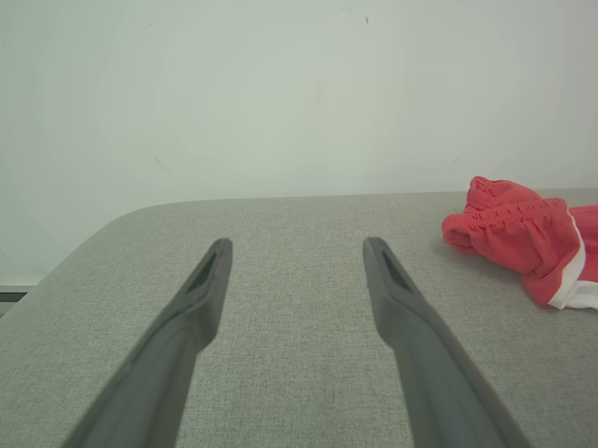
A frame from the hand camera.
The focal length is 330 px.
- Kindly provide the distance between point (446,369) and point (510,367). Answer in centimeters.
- about 20.3 centimeters
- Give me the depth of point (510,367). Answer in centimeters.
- about 22.1 centimeters
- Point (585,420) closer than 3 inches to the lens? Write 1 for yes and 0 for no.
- 0
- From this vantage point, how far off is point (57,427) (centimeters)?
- about 20.2 centimeters
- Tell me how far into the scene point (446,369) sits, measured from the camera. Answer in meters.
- about 0.069 meters
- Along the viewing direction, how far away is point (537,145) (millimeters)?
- about 634 millimeters
